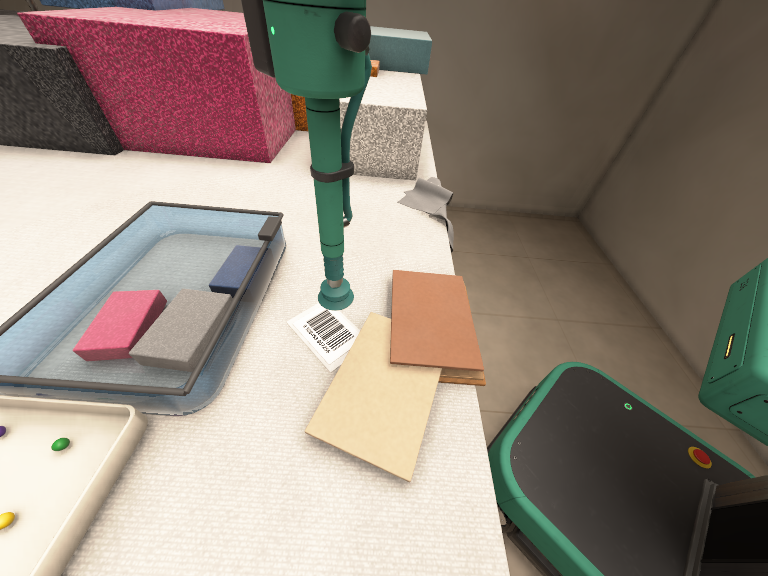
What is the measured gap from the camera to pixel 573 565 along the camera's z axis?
1.890 feet

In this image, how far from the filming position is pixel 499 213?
197.1 centimetres

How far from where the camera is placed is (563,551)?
581 millimetres

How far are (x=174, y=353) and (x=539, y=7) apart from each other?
1.870 metres

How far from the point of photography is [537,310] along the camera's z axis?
54.02 inches

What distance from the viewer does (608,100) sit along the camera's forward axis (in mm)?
1509

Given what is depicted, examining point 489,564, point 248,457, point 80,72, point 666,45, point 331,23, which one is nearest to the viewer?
point 331,23

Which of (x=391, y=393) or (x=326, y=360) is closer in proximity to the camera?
(x=391, y=393)

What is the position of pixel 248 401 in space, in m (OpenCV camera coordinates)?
(-0.134, 0.112, 0.283)

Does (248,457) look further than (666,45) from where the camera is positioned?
No

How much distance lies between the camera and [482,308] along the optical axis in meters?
1.356

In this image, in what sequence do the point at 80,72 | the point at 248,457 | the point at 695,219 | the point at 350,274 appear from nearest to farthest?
the point at 248,457 → the point at 350,274 → the point at 80,72 → the point at 695,219

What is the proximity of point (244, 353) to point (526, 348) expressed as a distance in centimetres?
119.0

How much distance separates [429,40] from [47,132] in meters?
0.871

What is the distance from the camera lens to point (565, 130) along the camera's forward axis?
1619mm

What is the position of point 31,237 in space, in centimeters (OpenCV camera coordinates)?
(-52.1, -7.5, 42.4)

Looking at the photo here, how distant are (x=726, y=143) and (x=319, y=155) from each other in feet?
5.890

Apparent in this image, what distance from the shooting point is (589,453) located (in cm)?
70.2

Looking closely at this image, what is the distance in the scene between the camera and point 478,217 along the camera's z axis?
6.286ft

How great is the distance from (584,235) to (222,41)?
2083mm

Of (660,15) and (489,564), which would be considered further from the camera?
(660,15)

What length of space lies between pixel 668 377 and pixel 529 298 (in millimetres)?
594

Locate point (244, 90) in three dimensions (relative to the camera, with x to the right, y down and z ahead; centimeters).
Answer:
(-26.7, -37.7, 54.8)
